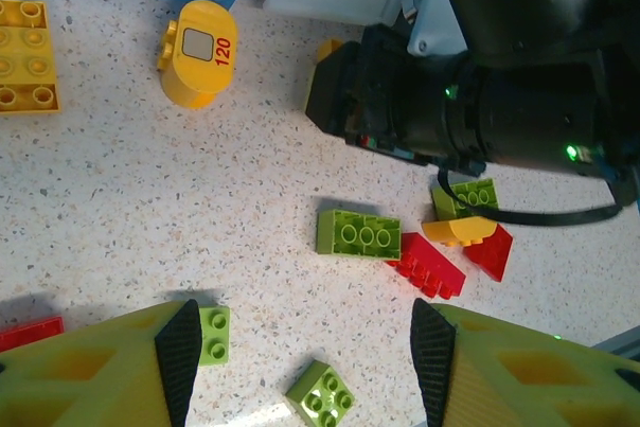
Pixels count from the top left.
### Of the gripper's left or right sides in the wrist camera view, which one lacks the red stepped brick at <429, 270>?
Left.

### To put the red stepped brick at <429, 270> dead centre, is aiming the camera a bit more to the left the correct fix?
No.

